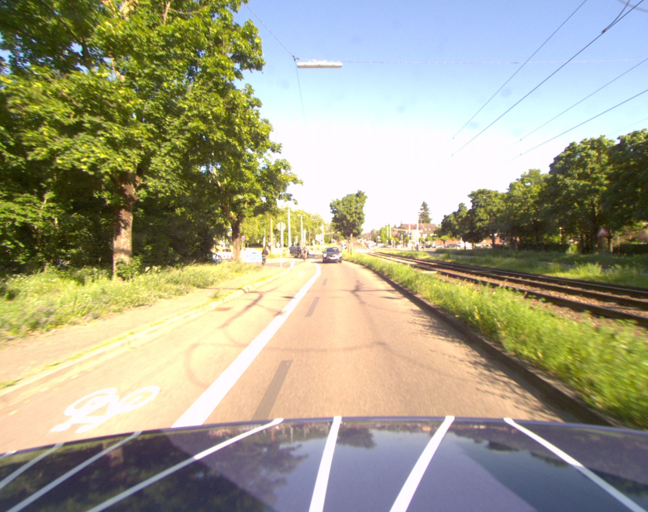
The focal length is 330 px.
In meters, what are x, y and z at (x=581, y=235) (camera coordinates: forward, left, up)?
(51.66, -41.53, 3.29)

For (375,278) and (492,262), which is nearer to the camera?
(375,278)

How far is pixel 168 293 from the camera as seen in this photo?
34.1ft

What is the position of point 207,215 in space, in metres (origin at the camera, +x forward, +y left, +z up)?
(29.61, 10.17, 3.60)

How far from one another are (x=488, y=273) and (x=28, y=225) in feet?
69.5

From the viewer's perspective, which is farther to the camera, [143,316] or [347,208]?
[347,208]

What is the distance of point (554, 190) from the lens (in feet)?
112

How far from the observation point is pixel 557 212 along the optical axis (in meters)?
34.5

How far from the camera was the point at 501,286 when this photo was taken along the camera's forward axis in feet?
45.2

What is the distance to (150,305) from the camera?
341 inches

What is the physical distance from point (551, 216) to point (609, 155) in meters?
8.42

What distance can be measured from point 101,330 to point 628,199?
34128mm

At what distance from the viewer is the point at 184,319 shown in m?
7.91

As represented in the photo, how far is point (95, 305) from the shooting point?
26.1 feet

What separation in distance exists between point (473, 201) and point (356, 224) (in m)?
30.1

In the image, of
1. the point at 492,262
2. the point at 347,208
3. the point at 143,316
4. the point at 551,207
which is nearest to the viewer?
the point at 143,316

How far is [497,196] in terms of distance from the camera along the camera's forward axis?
58460mm

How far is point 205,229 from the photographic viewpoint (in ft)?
92.2

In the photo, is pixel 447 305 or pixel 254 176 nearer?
pixel 447 305

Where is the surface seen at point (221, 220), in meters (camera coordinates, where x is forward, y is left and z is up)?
(29.97, 9.09, 3.14)

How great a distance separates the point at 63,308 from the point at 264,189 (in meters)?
14.4

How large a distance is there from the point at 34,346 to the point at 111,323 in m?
1.69

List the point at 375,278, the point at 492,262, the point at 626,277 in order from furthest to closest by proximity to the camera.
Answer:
the point at 492,262 → the point at 375,278 → the point at 626,277
